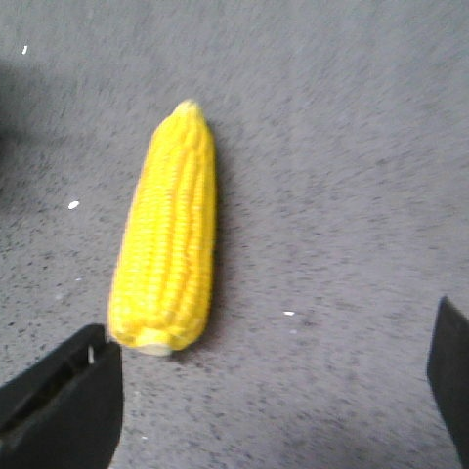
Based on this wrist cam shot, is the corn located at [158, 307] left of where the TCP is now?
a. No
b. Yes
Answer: b
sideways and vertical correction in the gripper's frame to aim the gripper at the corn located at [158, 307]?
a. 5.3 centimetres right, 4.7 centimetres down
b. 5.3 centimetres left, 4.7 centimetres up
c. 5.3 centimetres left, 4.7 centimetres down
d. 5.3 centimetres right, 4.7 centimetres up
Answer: c
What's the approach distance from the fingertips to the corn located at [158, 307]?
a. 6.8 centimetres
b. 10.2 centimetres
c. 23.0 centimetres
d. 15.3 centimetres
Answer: b
